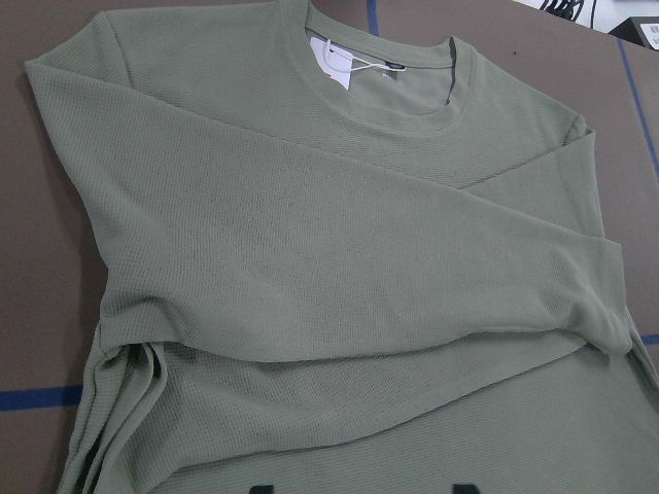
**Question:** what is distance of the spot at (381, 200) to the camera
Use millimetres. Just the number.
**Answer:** 389

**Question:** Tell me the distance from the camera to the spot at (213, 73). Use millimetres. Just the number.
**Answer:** 356

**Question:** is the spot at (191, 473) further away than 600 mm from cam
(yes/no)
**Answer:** No.

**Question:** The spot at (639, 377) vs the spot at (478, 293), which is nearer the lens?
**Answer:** spot at (478, 293)

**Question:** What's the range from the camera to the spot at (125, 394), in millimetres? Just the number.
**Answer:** 257

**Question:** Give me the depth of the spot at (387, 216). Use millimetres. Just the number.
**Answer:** 386

